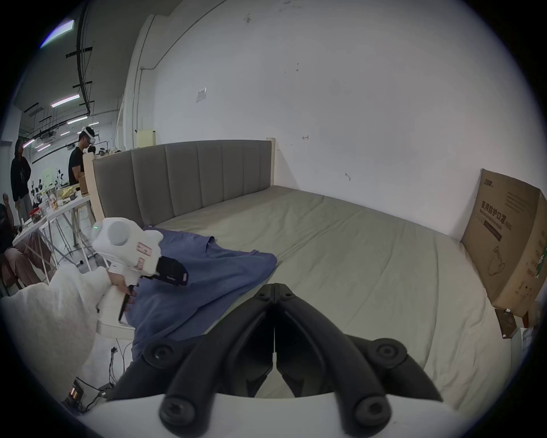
Which is closest to the camera between point x=268, y=181 and point x=154, y=245?
point x=154, y=245
Which has more distance from the camera: point x=168, y=209 or point x=274, y=162?
point x=274, y=162
Based on this photo, what's the distance between point x=222, y=233 and point x=363, y=228? [mm]
600
What depth would a depth sensor at the camera report for point x=222, y=233? [mm]
586
Work out which of point x=363, y=228 and point x=229, y=191 is closer to the camera.
point x=363, y=228
how far away is point x=268, y=181 from point x=168, y=209
[mm]
778
